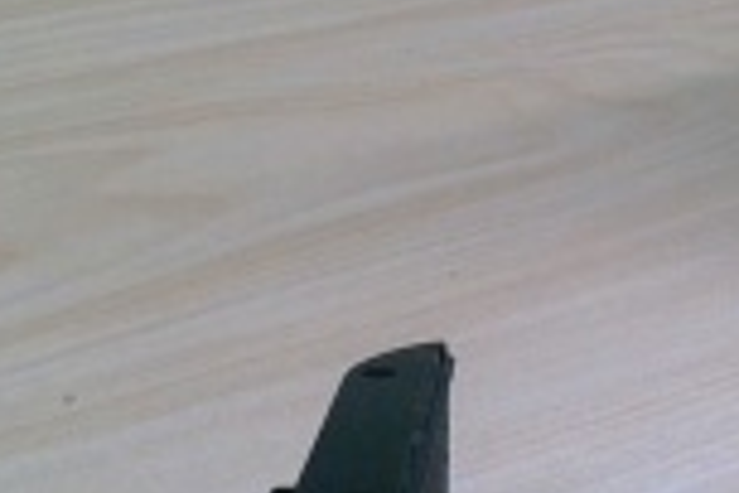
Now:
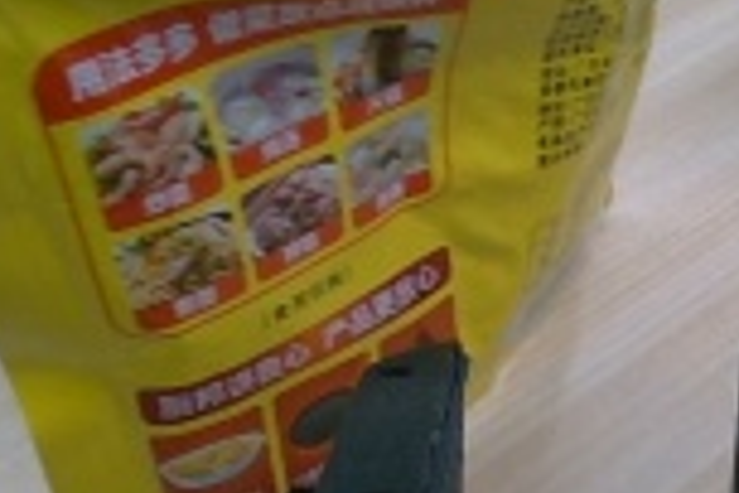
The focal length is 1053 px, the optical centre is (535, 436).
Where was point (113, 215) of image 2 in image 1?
out of view
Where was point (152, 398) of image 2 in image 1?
out of view
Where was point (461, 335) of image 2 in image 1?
out of view
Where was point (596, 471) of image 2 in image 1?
out of view
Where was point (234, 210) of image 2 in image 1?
out of view
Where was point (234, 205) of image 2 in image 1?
out of view
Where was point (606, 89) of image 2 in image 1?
out of view
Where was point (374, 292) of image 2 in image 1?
out of view
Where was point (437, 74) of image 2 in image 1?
out of view
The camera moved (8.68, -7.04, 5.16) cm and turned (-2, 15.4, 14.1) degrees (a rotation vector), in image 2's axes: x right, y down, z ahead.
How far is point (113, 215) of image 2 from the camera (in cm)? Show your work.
Match in image 1: out of view, so can't triangulate
Depth: about 11.6 cm
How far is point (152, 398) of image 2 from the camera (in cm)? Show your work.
Match in image 1: out of view, so can't triangulate
Depth: about 13.7 cm
